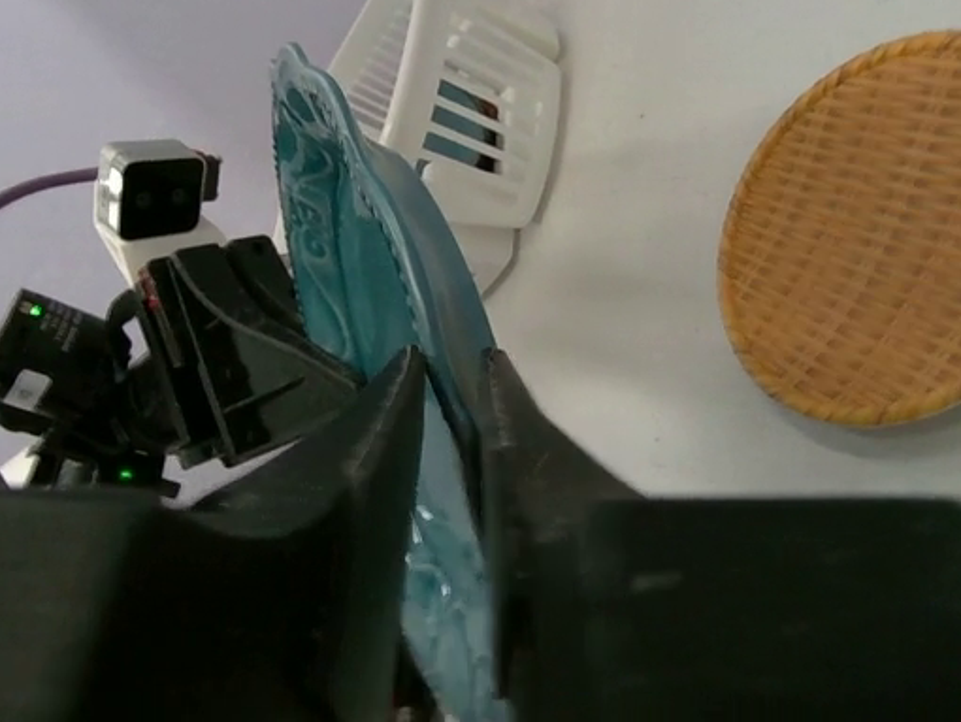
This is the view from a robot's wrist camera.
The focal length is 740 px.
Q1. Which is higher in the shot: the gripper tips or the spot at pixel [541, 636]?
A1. the gripper tips

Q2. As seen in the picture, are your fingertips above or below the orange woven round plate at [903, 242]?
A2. below

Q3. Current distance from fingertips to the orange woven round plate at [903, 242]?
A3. approx. 25.5 cm

